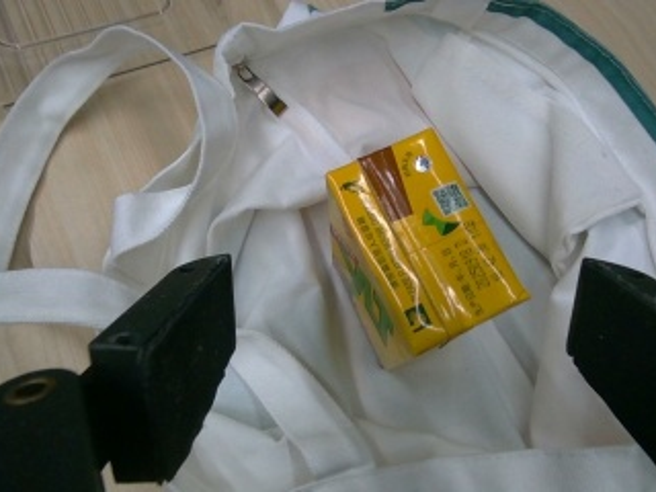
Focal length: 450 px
[request] Give me the direct distance from the surface at (632,380) to the surface at (298,93). In inches, please. Answer in JSON.
[reply] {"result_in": 8.6}
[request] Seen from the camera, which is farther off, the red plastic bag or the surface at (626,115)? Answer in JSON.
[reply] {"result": null}
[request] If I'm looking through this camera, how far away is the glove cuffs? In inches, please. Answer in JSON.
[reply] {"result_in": null}
[request] What's the depth to the crumpled white cloth bag @ (540,154)? In inches, please. Answer in JSON.
[reply] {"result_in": 9.2}
[request] Determine whether the yellow drink carton pack is positioned at a distance of less than 3.2 inches from the camera. Answer in JSON.
[reply] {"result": false}
